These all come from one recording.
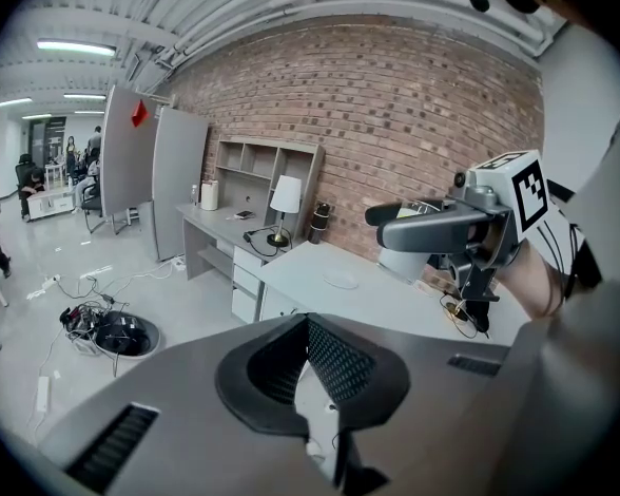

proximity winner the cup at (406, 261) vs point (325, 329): point (325, 329)
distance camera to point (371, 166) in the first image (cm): 84.1
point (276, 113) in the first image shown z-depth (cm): 95.9
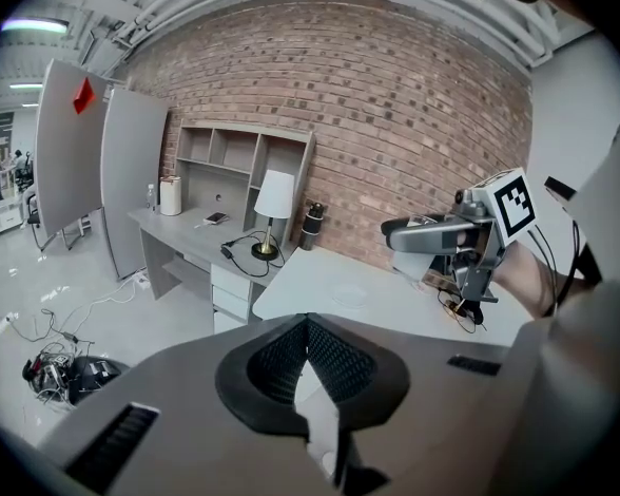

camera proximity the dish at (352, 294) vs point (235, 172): dish at (352, 294)
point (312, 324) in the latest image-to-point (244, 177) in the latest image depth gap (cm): 78.6
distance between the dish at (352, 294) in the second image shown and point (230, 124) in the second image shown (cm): 105.3
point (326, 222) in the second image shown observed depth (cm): 90.8
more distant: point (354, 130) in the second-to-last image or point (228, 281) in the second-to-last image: point (228, 281) in the second-to-last image
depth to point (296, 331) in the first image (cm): 9.2
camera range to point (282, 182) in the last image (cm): 58.1
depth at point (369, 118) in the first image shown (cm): 75.0
